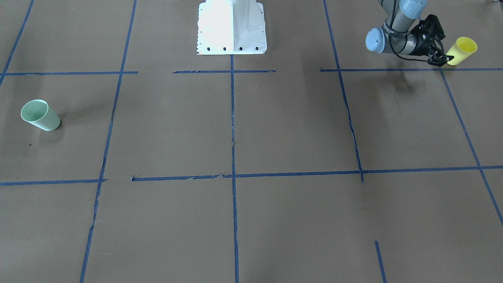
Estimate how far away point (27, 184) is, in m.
0.797
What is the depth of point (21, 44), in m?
1.002
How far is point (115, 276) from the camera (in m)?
0.713
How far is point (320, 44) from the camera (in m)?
1.071
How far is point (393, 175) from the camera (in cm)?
85.4
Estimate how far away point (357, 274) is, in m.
0.733
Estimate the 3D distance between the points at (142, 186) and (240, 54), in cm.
58.2
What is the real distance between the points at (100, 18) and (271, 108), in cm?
77.6
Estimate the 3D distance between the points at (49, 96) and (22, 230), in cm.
44.0
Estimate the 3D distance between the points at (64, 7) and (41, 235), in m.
0.886
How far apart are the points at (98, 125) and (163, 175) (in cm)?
28.7
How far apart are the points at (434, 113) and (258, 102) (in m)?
0.630
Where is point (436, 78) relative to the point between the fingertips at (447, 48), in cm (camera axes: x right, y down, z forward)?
-0.4, 9.8, 5.0
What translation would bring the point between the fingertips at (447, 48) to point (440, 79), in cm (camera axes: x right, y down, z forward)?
0.9, 10.1, 4.9
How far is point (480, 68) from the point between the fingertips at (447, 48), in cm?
21.6
